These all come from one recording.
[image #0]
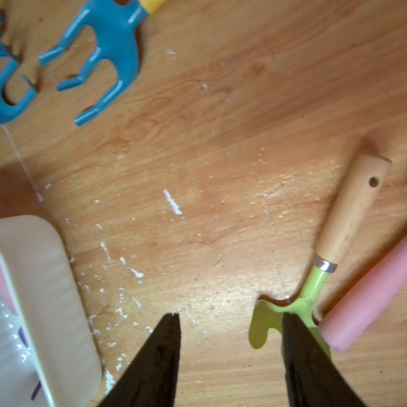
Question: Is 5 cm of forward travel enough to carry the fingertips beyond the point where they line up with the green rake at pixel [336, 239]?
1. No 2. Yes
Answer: 1. No

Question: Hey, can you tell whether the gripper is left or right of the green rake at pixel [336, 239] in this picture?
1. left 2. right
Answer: 1. left

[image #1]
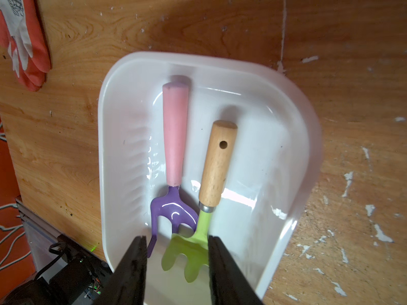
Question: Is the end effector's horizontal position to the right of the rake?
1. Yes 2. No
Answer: 2. No

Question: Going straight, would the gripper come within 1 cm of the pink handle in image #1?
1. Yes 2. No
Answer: 2. No

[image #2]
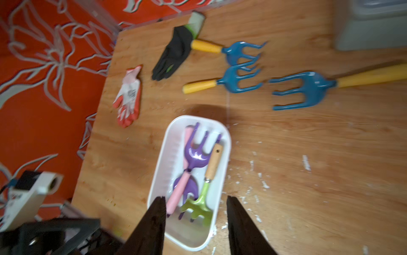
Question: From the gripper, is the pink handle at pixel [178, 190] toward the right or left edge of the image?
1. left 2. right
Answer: 1. left

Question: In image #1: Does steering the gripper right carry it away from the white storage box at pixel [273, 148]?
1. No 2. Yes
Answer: 1. No

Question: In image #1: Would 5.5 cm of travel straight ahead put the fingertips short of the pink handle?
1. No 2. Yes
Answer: 2. Yes

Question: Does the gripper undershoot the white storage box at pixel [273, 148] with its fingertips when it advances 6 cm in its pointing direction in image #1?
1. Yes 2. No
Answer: 1. Yes

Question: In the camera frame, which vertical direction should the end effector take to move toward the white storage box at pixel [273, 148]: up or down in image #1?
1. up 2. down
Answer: 1. up

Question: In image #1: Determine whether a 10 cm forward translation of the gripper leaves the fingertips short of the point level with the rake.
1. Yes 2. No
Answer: 2. No

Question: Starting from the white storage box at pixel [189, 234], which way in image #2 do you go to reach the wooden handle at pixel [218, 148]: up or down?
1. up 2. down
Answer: 1. up

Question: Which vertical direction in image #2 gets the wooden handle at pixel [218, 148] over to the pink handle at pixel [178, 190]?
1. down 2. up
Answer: 1. down

